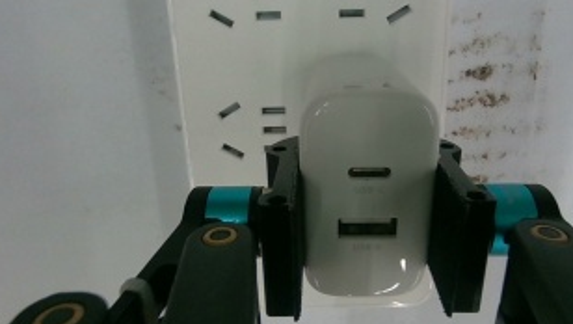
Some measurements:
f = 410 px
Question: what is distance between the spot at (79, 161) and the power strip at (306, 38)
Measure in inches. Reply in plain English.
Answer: Close to 4.4 in.

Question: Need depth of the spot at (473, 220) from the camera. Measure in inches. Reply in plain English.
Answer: 3.0 in.

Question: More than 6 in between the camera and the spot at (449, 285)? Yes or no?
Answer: No

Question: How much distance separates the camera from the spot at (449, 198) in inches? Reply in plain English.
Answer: Close to 3.3 in.

